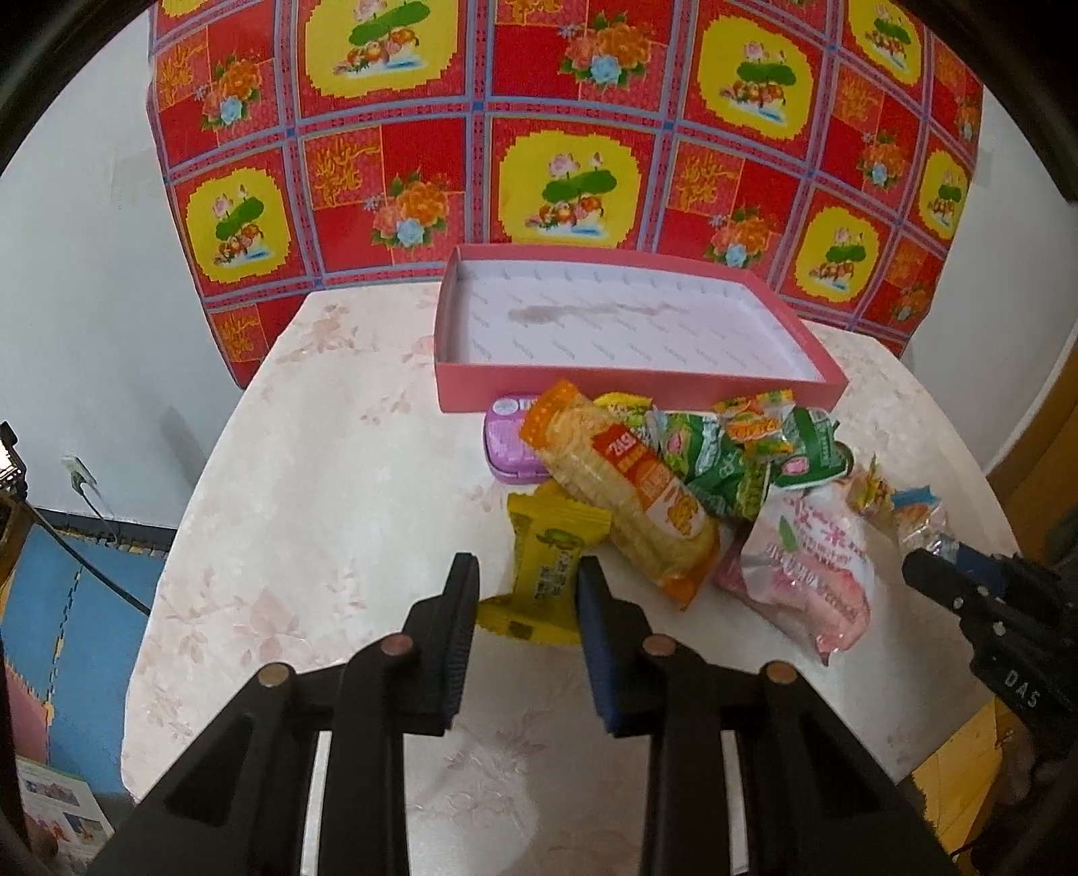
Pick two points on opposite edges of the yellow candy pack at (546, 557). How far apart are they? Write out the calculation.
True size: about 4.5 cm
Opposite edges: (524, 639), (563, 498)
Apparent size = sqrt((563 - 524)^2 + (639 - 498)^2) = 146 px
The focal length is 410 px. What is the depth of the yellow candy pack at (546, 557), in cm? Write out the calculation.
Depth = focal length * true size / apparent size = 410 * 4.5 / 146 = 12.6 cm
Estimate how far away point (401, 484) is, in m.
0.191
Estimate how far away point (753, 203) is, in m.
0.276
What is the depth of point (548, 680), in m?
0.137
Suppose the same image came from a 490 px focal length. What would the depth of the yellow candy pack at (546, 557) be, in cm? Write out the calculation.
Depth = focal length * true size / apparent size = 490 * 4.5 / 146 = 15.1 cm
